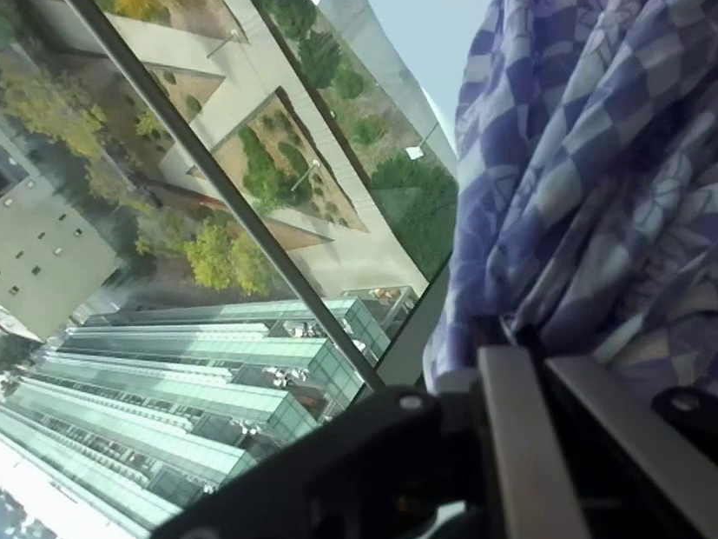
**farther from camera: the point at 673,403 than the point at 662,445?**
Yes

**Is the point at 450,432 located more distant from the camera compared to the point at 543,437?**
Yes

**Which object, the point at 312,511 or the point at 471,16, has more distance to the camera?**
point at 471,16

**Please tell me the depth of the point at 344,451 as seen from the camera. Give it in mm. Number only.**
103

